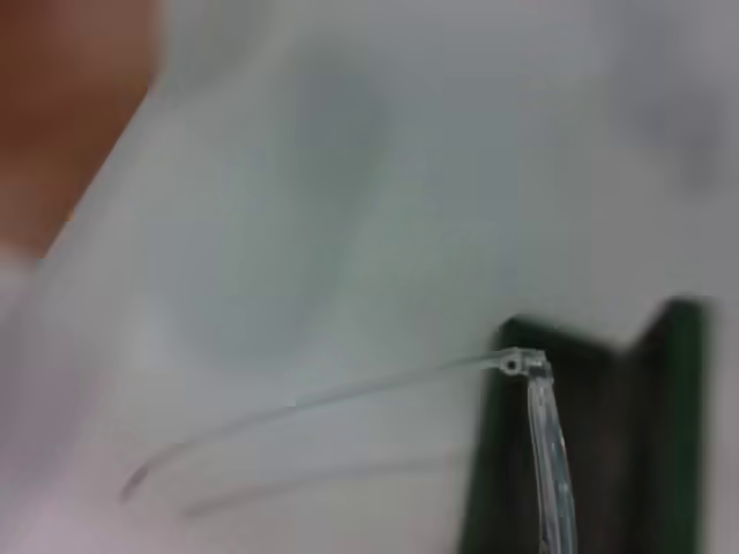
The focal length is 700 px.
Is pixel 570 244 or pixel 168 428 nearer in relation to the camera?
pixel 168 428

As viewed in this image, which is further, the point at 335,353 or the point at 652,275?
the point at 652,275

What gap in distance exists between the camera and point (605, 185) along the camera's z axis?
40.0 cm

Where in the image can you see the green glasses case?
[648, 439]

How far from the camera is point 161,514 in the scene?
283mm

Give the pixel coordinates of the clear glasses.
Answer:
(543, 427)

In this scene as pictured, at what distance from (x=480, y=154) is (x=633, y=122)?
111 millimetres

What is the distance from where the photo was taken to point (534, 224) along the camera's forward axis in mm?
370

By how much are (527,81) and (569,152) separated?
5.1cm

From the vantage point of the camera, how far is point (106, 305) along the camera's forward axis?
30.7 centimetres

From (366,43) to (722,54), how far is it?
24.6cm

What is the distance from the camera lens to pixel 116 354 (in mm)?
300

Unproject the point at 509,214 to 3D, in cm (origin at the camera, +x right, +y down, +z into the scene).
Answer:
(6.9, -3.4, 36.8)

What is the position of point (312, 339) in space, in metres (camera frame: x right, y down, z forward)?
(-0.030, 0.028, 0.316)

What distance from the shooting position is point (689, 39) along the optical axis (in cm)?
46.4

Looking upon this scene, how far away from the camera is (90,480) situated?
28.1 centimetres

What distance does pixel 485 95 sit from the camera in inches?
15.69

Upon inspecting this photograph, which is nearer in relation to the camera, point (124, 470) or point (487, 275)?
point (124, 470)
